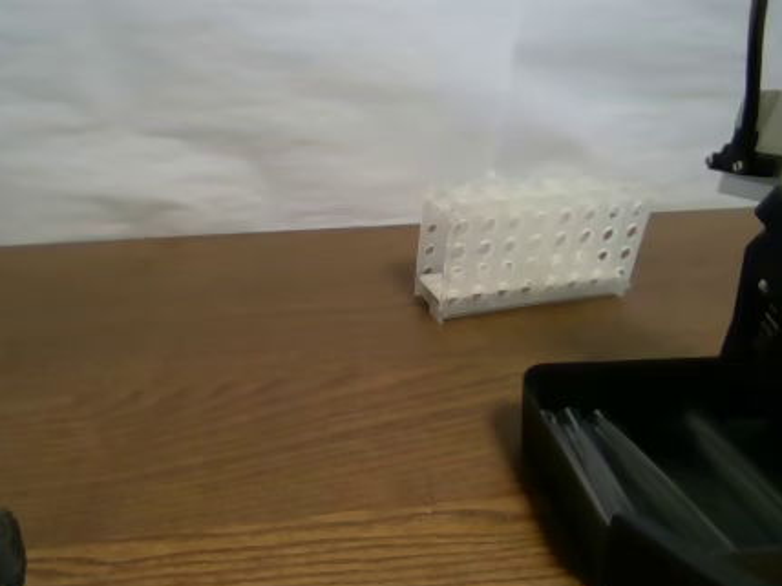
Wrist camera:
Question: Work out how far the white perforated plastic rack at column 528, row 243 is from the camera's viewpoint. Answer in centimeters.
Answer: 46.3 centimeters.

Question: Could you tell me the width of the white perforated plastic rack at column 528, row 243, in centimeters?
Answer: 9.8 centimeters.

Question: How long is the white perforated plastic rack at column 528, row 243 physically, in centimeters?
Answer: 18.1 centimeters.

